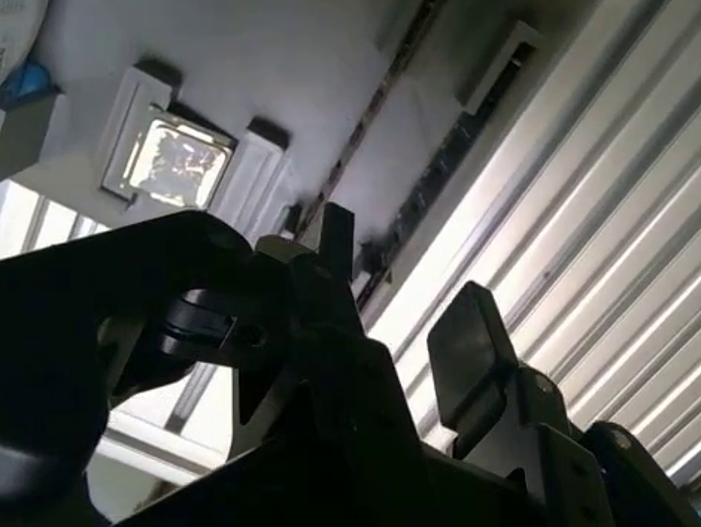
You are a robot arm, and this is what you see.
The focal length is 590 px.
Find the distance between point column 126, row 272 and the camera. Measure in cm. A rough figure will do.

I'd say 9 cm.

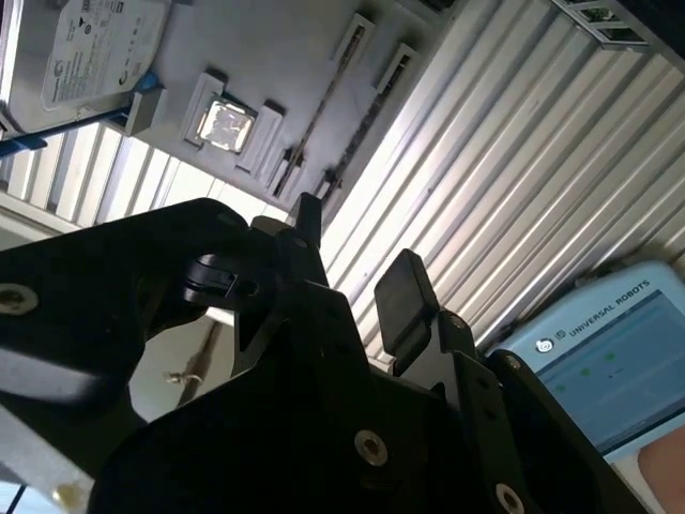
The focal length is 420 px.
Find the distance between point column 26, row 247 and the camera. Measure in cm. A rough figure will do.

I'd say 7 cm.

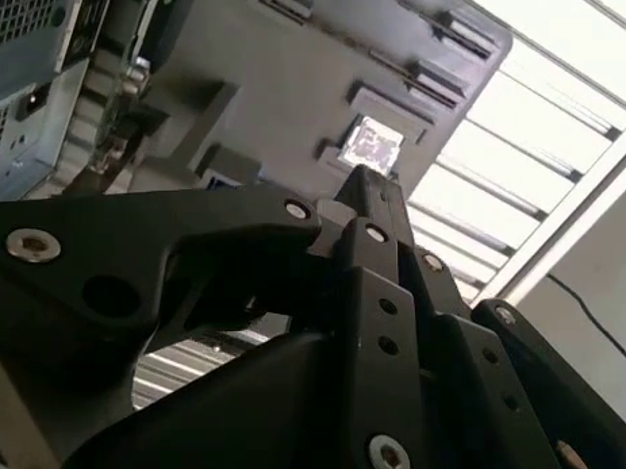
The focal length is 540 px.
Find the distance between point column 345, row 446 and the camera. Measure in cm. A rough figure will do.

I'd say 6 cm.

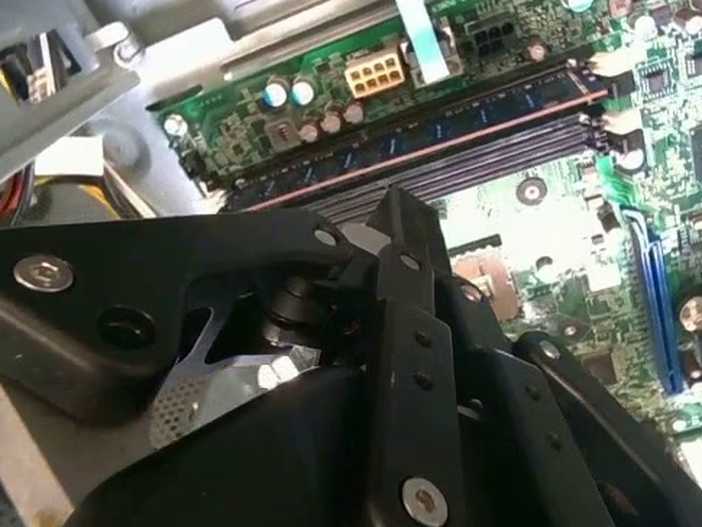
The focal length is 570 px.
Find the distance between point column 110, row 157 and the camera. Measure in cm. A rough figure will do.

I'd say 24 cm.

